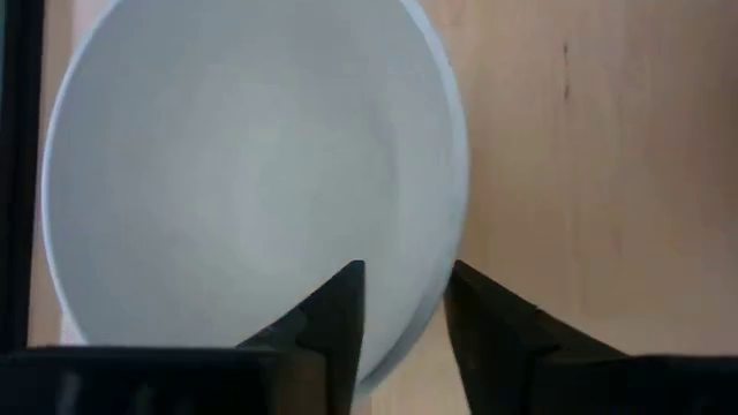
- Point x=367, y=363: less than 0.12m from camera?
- yes
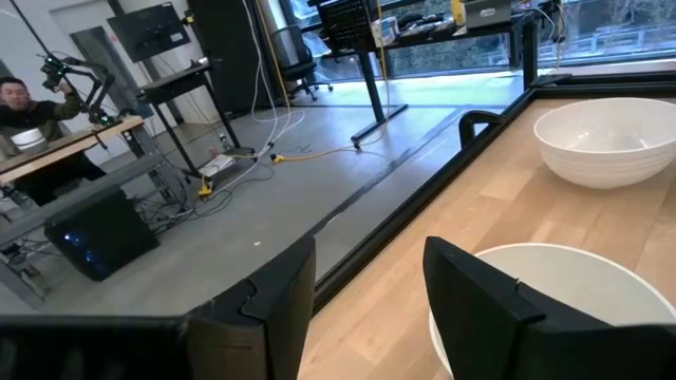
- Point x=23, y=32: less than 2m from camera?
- no
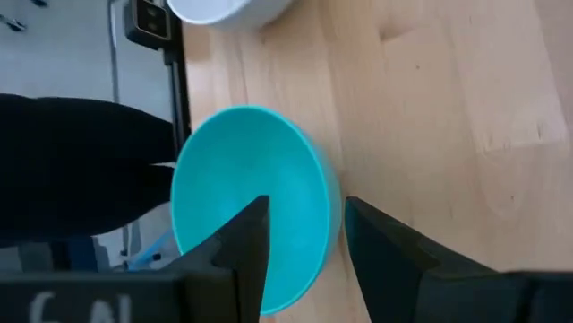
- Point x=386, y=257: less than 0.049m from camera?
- no
